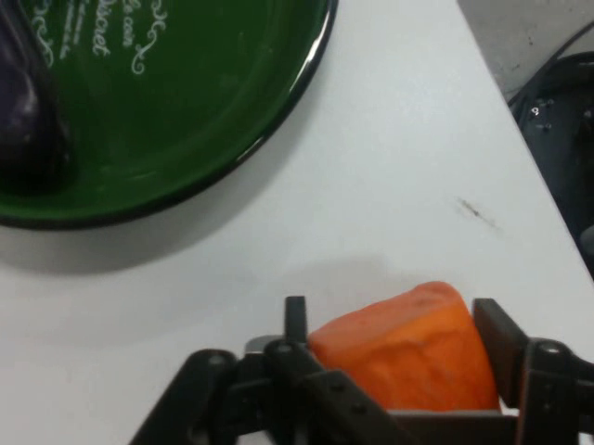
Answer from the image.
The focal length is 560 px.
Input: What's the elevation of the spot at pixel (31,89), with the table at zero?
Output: Its height is 40 mm.
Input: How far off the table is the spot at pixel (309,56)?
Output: It's 33 mm up.
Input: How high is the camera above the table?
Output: It's 236 mm up.
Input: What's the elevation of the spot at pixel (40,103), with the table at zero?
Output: It's 38 mm up.
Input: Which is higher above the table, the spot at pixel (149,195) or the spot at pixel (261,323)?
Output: It's the spot at pixel (149,195).
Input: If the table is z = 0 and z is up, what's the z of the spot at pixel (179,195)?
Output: Its height is 29 mm.
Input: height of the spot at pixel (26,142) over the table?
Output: Its height is 37 mm.
